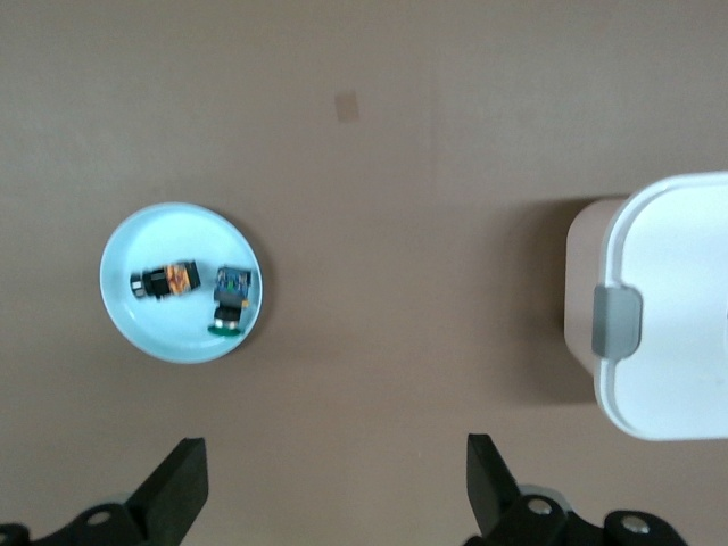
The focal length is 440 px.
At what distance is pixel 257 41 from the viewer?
1.536 feet

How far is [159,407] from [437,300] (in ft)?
1.225

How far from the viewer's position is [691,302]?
367 millimetres

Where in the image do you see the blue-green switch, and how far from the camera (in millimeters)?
(231, 302), 494 millimeters

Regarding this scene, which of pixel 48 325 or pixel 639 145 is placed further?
pixel 48 325

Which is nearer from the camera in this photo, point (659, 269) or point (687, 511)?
point (659, 269)

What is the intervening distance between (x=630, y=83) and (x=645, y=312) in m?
0.270

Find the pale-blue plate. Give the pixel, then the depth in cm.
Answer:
[148, 330], 53.1 cm

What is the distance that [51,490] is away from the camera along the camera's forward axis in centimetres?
57.7

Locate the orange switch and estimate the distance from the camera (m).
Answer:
(167, 279), 0.492 m

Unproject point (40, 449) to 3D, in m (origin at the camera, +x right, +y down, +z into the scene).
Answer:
(-0.424, 0.223, 0.566)

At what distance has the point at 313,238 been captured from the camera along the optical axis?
51.2cm

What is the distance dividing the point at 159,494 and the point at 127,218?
46.8cm

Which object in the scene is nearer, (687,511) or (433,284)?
(433,284)

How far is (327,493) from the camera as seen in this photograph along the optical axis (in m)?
0.579

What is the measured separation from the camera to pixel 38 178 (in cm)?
49.7

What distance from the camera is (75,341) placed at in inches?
21.14

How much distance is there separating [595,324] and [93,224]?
54.2cm

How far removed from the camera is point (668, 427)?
389mm

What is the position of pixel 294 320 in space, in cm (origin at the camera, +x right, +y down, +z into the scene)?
(-8.9, 5.1, 53.1)
